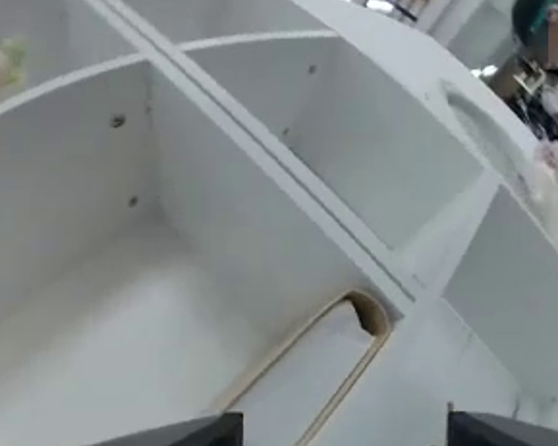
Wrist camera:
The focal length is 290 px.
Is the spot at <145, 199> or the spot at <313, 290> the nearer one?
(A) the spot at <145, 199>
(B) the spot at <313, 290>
B
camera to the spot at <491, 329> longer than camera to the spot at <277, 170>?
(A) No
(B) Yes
B
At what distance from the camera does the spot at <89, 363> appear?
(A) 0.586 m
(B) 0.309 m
B
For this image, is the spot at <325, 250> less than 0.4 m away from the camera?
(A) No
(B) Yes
B
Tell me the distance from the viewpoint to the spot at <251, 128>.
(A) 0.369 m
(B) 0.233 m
B
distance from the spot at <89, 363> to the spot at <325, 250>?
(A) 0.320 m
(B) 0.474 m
A
